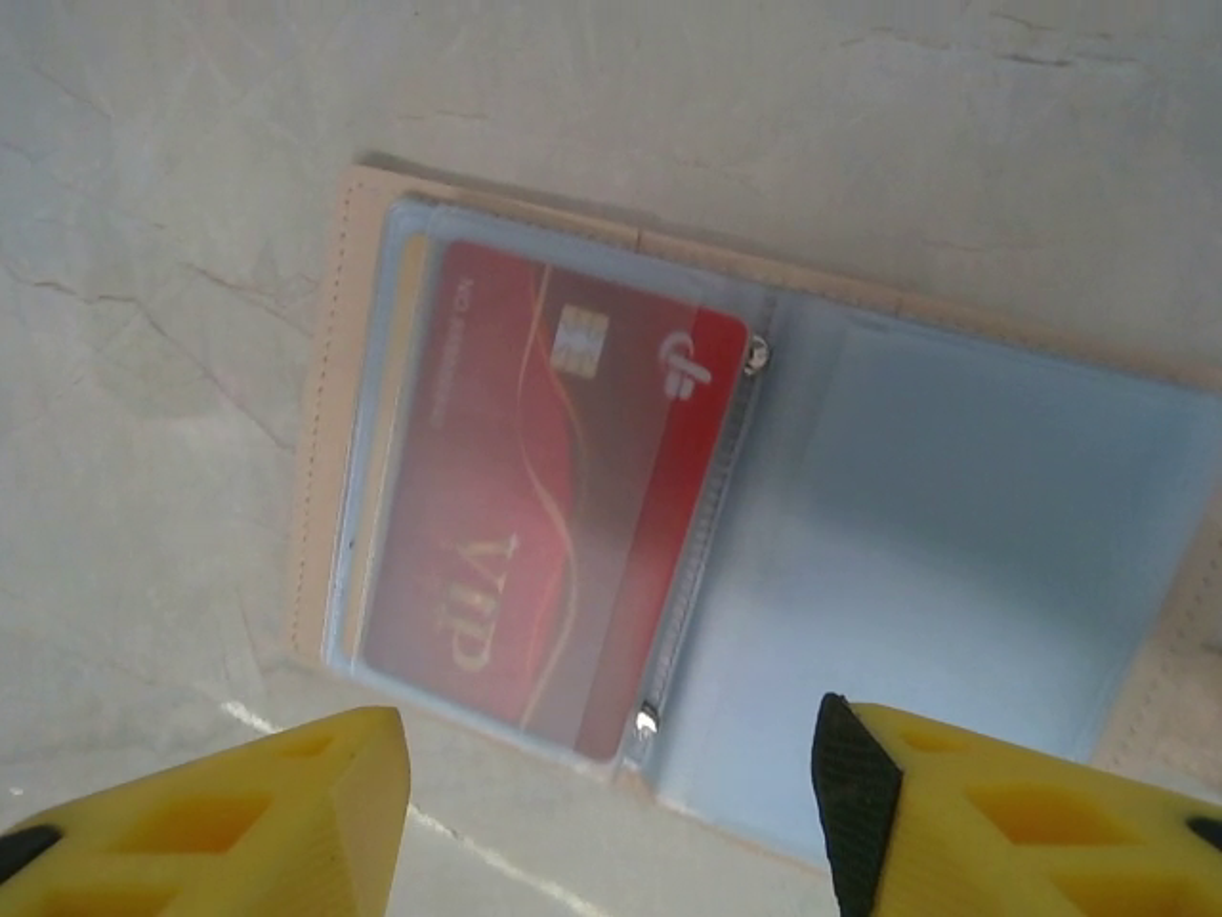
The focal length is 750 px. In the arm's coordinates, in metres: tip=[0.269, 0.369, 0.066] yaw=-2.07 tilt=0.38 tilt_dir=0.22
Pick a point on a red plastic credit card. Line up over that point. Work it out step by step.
Red plastic credit card: at (535, 507)
Where the gripper would land: (672, 621)
Gap right in the image: about -0.024 m
Gap up in the image: about 0.020 m
Image right, in the arm's axes = (cos(yaw), sin(yaw)) = (cos(-2.07), sin(-2.07)) = (-0.479, -0.878)
Image up, in the arm's axes = (-sin(yaw), cos(yaw)) = (0.878, -0.479)
Move = gap right * image right + gap up * image up = -0.024 * (-0.479, -0.878) + 0.020 * (0.878, -0.479) = (0.029, 0.011) m
Target = tip + move = (0.269, 0.369) + (0.029, 0.011) = (0.298, 0.380) m
Distance to move = sqrt(0.029^2 + 0.011^2) = 0.031 m
Lined up before moving (within 0.02 m)? 0.031 >= 0.02, so no
